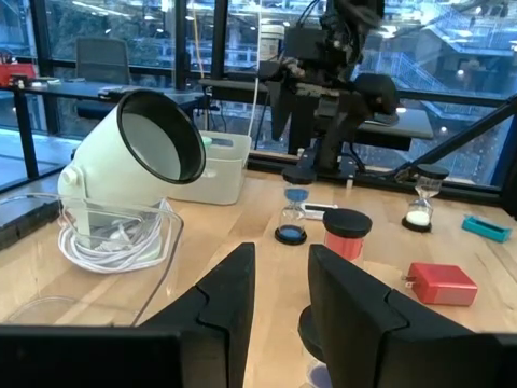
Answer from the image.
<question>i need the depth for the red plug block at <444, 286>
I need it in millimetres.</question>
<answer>around 372 millimetres</answer>
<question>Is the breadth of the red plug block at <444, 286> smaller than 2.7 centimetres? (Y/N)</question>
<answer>N</answer>
